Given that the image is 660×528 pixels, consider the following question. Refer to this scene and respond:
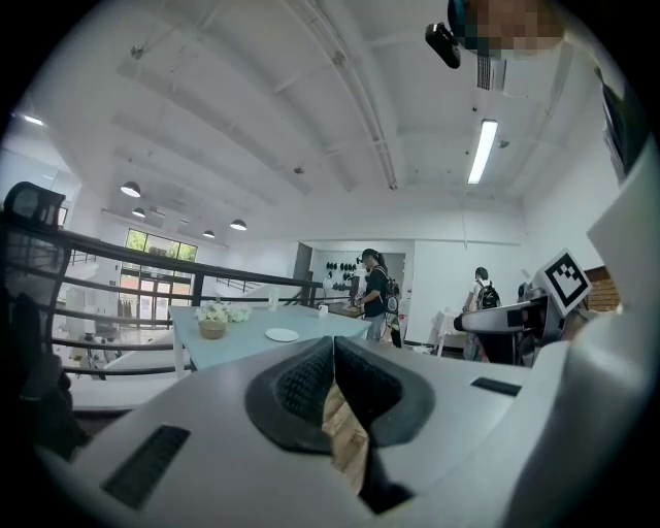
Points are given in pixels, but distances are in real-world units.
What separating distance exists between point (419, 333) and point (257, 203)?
5838 mm

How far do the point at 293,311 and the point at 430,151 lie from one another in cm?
321.0

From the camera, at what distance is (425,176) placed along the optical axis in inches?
107.40

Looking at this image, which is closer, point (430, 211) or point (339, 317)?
point (339, 317)

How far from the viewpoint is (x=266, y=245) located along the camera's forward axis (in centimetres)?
511.4

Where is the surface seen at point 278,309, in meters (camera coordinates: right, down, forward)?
(-0.417, 0.387, 1.193)

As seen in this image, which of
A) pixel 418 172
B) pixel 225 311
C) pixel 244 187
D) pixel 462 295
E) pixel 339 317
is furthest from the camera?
pixel 244 187

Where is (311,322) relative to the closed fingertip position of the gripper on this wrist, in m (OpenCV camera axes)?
(-0.132, 0.349, 0.886)

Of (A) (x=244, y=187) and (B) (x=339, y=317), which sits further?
(A) (x=244, y=187)

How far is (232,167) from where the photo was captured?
3.27 metres

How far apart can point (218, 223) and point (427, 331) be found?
7827mm

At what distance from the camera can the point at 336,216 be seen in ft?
12.76

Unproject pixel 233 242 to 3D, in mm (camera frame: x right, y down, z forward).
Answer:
(-4058, -812, 5873)

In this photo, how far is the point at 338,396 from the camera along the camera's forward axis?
114.7 centimetres

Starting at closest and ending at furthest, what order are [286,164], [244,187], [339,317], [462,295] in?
[339,317], [462,295], [286,164], [244,187]

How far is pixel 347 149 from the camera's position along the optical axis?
2.54 meters

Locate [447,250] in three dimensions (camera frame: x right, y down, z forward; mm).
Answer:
(2273, -237, 2617)

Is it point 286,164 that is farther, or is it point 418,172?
point 286,164

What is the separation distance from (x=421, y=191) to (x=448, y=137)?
134.8 centimetres

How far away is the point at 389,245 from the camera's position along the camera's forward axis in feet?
15.67

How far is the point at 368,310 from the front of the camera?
1647 mm

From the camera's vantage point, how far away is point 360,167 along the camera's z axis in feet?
10.16

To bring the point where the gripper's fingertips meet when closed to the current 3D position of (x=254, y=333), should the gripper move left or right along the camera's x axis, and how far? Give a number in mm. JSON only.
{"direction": "left", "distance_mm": 350}

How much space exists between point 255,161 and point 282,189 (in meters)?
1.19

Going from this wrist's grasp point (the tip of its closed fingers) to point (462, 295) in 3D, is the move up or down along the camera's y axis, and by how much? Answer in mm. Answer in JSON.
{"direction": "down", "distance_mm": 572}

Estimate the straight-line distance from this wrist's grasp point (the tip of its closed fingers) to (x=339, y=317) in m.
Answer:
1.25

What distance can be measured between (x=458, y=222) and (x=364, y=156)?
90.38 inches
